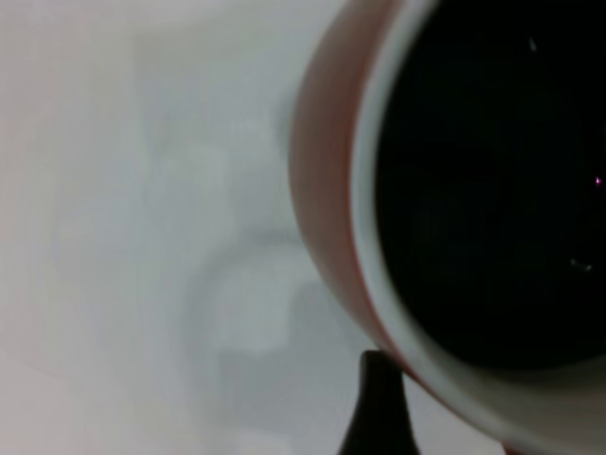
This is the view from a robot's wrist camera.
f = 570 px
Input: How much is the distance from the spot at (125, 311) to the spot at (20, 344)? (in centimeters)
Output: around 3.4 centimetres
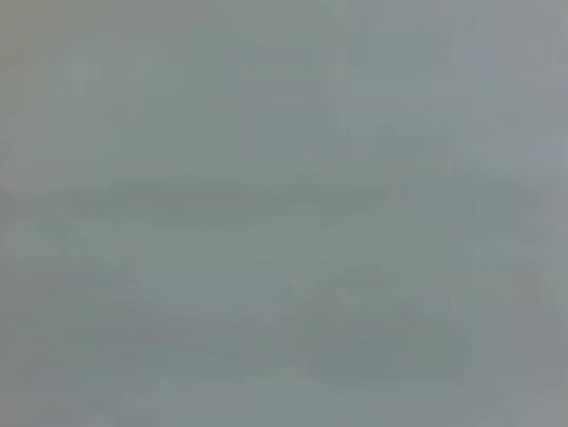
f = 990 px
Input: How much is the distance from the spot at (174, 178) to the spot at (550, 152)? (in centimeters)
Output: around 21.6 centimetres
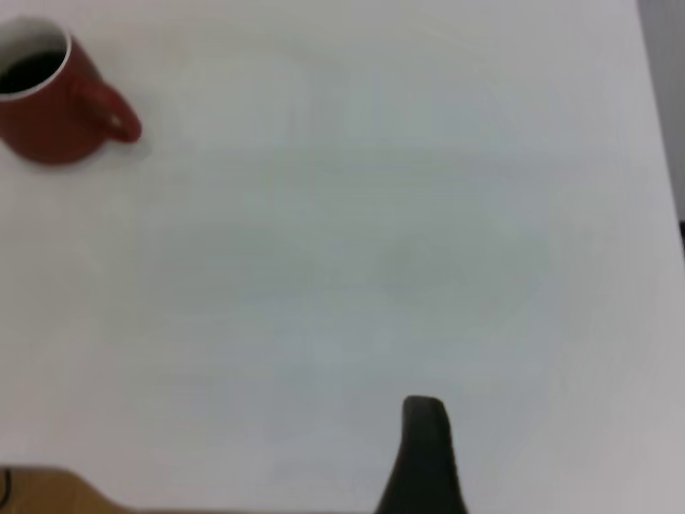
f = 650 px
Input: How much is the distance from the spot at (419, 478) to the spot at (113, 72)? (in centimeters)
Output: around 57.6 centimetres
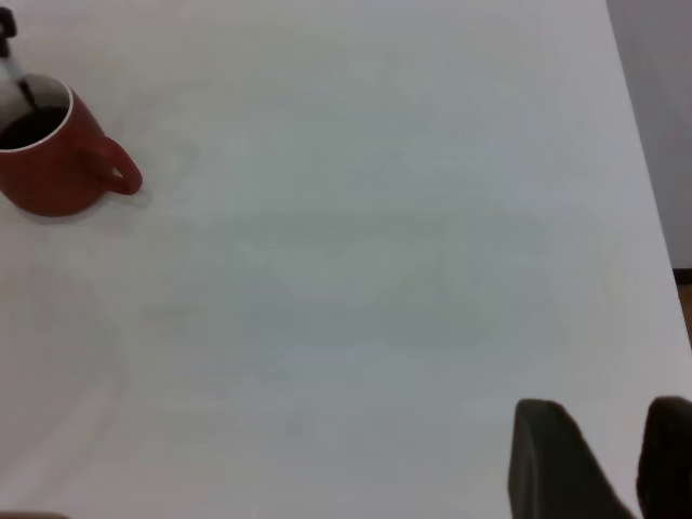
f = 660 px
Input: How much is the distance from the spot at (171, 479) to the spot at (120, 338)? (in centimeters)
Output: around 11.7 centimetres
